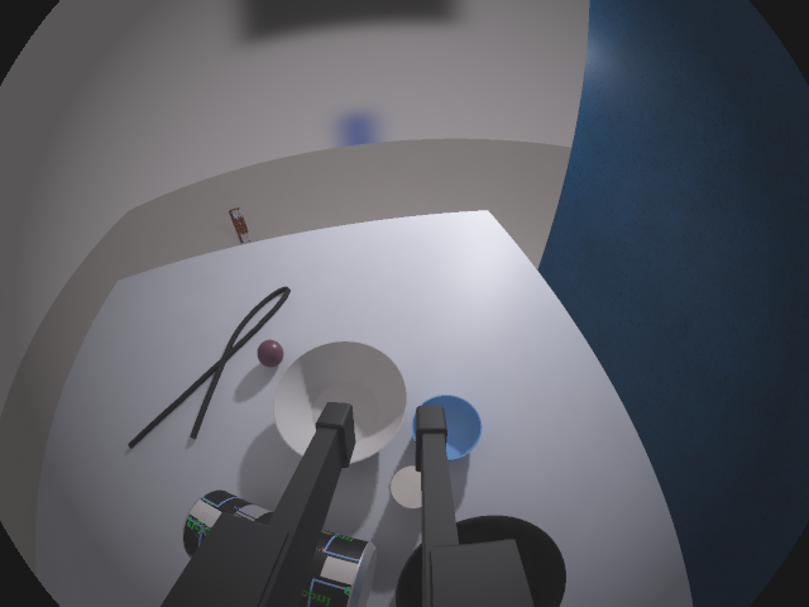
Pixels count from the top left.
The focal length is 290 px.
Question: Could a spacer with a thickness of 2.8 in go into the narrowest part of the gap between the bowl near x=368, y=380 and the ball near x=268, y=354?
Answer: no

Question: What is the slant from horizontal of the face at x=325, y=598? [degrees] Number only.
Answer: 10

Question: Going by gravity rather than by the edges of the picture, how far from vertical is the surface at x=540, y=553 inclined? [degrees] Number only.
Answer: 7

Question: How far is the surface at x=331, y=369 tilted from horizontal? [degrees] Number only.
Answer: 49

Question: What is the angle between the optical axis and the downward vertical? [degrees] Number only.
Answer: 44

